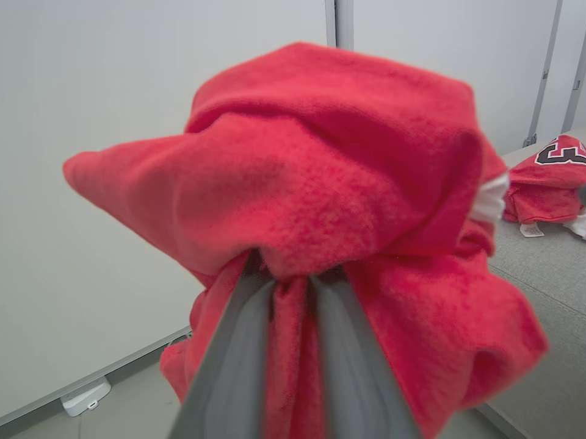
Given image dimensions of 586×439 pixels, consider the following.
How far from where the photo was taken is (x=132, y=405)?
2.183 feet

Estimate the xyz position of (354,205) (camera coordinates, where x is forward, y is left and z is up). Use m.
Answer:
(0.073, -0.015, 0.003)

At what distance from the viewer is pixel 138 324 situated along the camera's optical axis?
26.56 inches

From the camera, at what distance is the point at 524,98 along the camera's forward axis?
119.0 centimetres

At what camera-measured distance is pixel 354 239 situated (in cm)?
7.6

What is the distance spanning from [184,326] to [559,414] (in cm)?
71.3

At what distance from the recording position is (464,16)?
84.4 cm

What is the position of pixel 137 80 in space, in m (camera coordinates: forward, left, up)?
(0.507, 0.267, 0.239)

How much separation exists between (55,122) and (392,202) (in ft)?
1.923

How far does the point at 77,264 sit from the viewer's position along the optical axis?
0.565 meters

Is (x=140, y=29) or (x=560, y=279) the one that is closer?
(x=560, y=279)

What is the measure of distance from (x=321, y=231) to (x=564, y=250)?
48.7cm

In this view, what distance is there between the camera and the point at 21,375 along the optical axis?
58.1 cm

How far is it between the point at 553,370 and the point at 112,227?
719 millimetres

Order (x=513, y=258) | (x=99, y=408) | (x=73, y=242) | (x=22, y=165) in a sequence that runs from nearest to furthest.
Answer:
(x=513, y=258) → (x=22, y=165) → (x=73, y=242) → (x=99, y=408)

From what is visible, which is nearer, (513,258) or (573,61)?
(513,258)

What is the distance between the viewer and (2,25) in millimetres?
396

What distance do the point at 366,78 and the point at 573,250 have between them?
19.07 inches

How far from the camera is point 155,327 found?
2.300 ft

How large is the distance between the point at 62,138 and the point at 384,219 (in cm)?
58.6

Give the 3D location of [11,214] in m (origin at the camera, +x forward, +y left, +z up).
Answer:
(0.485, 0.461, 0.008)

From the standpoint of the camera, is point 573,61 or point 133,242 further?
point 573,61

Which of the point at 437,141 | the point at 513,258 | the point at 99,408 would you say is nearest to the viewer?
the point at 437,141
